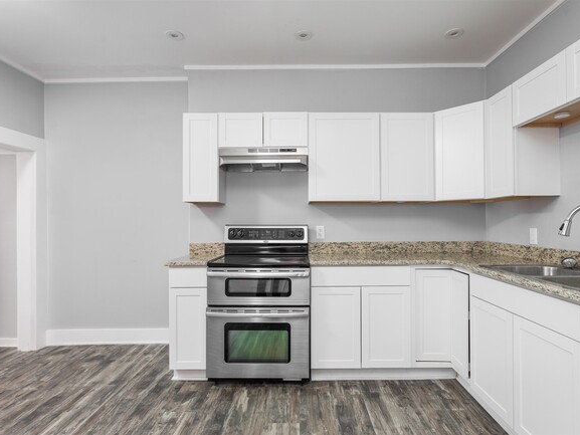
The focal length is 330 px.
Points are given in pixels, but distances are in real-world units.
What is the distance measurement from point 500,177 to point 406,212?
3.01ft

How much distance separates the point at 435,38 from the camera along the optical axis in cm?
269

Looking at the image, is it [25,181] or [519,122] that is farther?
[25,181]

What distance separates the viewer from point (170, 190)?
3.48 meters

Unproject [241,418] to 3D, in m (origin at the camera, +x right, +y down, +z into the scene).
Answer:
(-0.31, 1.30, 2.11)

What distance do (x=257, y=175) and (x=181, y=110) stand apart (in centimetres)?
116

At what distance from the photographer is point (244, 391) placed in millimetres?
2447

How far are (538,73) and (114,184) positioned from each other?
12.3ft

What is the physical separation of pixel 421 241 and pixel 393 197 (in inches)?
24.2

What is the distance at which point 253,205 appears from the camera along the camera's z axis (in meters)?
3.16

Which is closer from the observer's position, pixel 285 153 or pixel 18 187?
pixel 285 153

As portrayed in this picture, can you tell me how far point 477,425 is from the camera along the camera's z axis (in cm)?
199

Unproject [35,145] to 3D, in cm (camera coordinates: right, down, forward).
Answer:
(-257, -73, 339)

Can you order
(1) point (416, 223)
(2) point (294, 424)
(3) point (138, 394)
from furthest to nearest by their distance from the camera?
(1) point (416, 223)
(3) point (138, 394)
(2) point (294, 424)

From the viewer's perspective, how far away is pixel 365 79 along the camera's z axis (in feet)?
10.4

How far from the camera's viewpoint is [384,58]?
303 cm

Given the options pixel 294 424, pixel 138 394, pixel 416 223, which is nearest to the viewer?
pixel 294 424

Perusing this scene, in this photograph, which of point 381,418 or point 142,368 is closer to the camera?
point 381,418

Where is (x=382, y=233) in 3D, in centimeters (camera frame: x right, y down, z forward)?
(90, 16, 314)

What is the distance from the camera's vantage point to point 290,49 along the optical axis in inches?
113

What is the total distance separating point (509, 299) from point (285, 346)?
5.00 ft

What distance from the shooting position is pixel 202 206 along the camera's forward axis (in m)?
3.19

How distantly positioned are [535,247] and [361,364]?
159 cm
